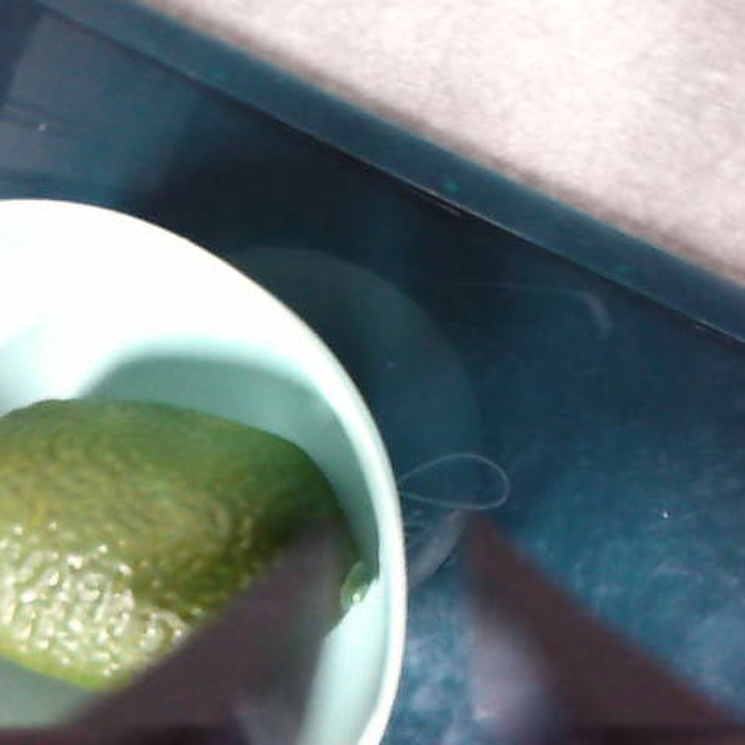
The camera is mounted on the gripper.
Measured sideways from the fingers, the position of the tray seen at (x=634, y=467) is two inches right.
Going by the hand-eye camera, the hand must shift toward the bowl seen at (x=123, y=250) up.
Measured from the fingertips, the avocado seen at (x=107, y=544) is two inches away.
Looking down the gripper's axis, the fingertips are behind the tray seen at (x=634, y=467) by one inch.
Relative to my fingers, the bowl seen at (x=123, y=250) is on my left.
